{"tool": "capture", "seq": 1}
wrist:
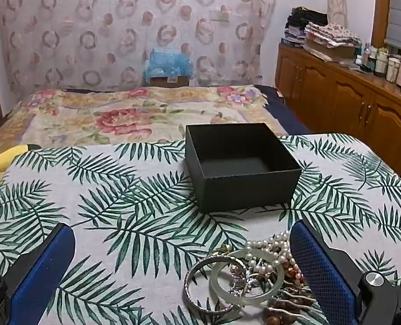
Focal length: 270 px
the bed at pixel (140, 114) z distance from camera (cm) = 123.7
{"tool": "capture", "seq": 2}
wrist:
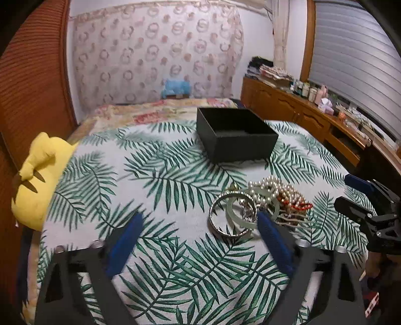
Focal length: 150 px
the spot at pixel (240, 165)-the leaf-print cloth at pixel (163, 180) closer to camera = leaf-print cloth at pixel (163, 180)
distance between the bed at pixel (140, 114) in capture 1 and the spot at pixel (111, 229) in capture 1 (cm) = 101.0
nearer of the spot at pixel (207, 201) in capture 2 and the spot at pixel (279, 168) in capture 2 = spot at pixel (207, 201) in capture 2
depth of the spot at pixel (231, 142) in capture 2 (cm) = 24.1
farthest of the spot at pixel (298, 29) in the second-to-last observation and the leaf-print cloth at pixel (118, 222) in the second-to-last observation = spot at pixel (298, 29) in the second-to-last observation
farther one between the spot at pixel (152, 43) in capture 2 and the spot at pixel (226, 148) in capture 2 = spot at pixel (152, 43) in capture 2
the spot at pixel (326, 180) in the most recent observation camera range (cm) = 25.8
